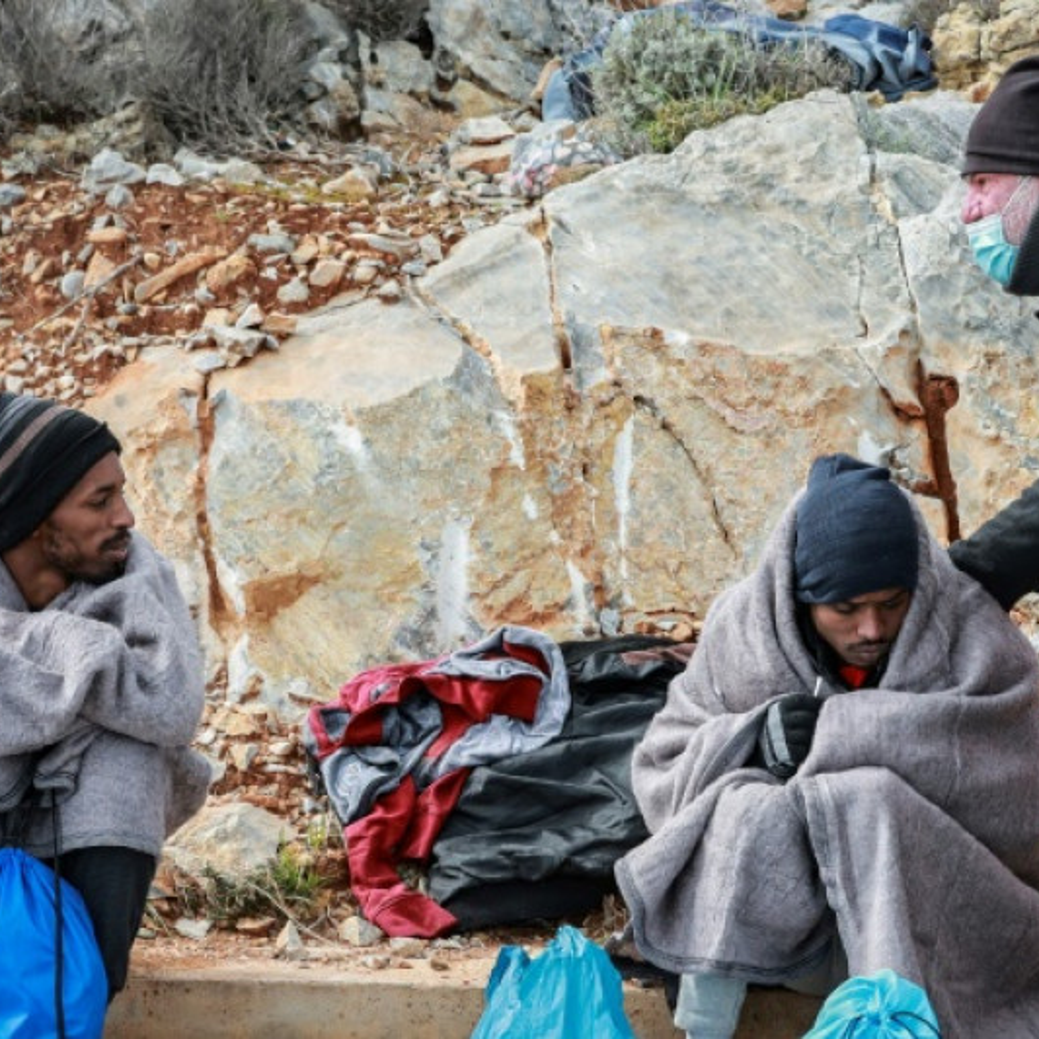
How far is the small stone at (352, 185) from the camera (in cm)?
658.2
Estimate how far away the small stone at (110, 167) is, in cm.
643.0
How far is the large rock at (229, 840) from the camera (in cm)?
434.0
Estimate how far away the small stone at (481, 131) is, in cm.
737.9
